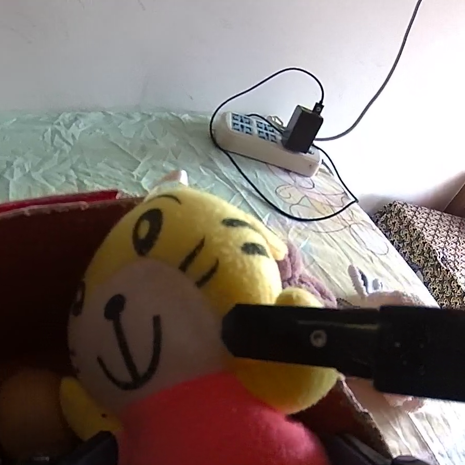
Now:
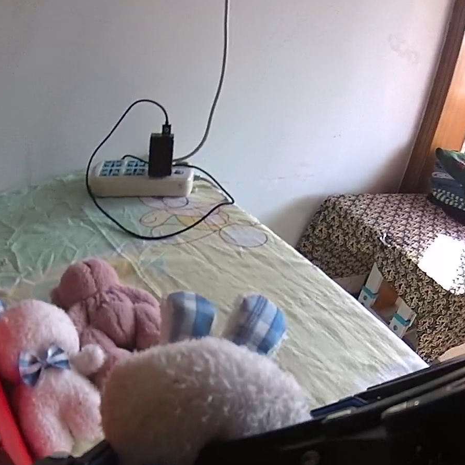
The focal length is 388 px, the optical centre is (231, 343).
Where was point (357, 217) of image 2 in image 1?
[419, 231]
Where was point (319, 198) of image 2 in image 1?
[383, 200]
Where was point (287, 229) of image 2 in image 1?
hidden
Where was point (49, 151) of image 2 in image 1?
[173, 82]
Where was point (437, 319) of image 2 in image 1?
out of view
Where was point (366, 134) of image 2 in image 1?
[440, 153]
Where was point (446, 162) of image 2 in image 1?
out of view
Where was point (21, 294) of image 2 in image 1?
hidden
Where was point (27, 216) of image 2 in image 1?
[149, 148]
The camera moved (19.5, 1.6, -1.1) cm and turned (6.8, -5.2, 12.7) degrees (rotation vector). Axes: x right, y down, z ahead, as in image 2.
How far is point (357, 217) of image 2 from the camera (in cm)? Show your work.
Match in image 1: (419, 231)
Lens distortion: too large to triangulate
Depth by eye ≈ 92.9 cm
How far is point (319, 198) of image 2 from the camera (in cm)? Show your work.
Match in image 1: (383, 200)
Lens distortion: too large to triangulate
Depth by eye ≈ 105.5 cm
